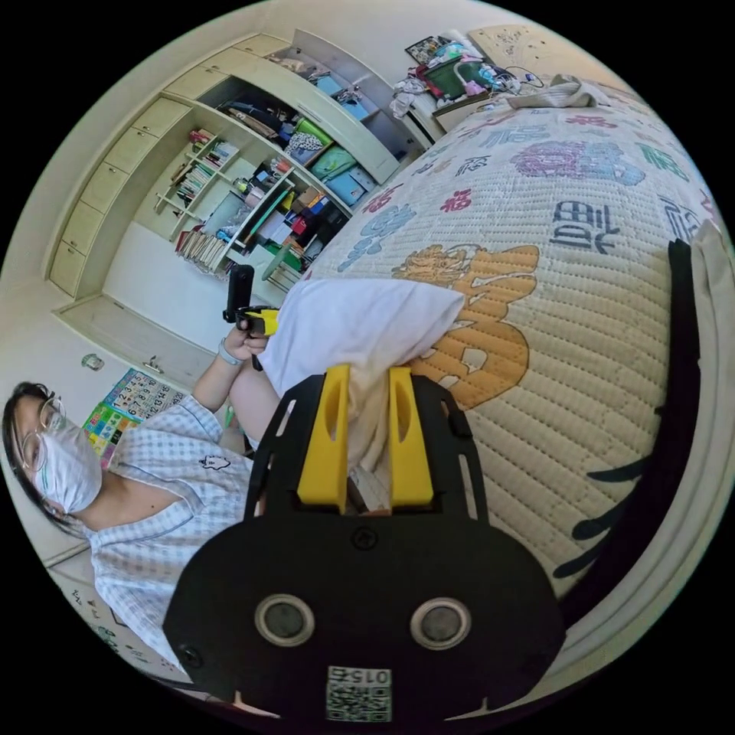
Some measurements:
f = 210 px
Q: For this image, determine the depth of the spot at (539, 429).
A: 90 millimetres.
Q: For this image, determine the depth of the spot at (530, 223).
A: 131 millimetres.
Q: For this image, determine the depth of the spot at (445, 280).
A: 180 millimetres.
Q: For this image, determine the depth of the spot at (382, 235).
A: 314 millimetres.
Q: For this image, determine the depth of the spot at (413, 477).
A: 63 millimetres.
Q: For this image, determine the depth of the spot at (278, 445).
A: 73 millimetres.
